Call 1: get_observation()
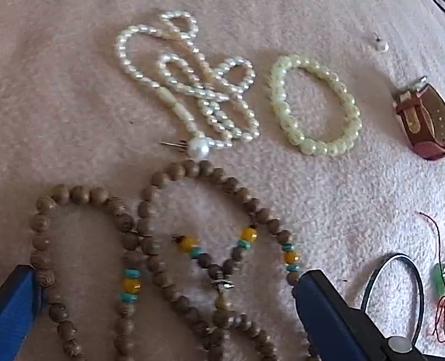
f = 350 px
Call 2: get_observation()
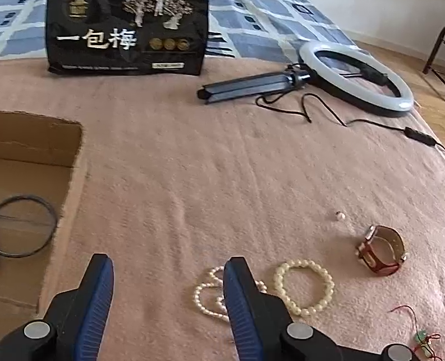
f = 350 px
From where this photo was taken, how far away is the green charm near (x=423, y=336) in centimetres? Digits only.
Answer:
29.2
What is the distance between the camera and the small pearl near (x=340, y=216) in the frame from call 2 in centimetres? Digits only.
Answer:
37.3
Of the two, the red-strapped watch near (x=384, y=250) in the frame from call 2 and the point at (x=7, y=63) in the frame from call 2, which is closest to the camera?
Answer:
red-strapped watch near (x=384, y=250) in the frame from call 2
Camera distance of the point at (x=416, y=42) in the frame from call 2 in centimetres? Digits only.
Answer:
187.0
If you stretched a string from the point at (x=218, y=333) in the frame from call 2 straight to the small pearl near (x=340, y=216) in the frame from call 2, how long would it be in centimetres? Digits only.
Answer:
19.4
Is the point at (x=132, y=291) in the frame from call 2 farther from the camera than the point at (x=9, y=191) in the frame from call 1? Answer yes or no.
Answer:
Yes
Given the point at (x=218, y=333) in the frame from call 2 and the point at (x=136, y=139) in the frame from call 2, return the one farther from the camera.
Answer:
point at (x=136, y=139) in the frame from call 2
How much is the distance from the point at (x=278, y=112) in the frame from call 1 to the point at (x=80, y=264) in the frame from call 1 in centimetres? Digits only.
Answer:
11.1
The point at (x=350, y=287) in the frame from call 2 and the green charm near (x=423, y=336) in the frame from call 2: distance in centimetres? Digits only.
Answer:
10.6
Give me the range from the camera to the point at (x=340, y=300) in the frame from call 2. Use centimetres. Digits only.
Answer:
30.6
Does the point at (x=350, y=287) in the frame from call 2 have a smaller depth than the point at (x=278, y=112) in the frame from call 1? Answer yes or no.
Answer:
No
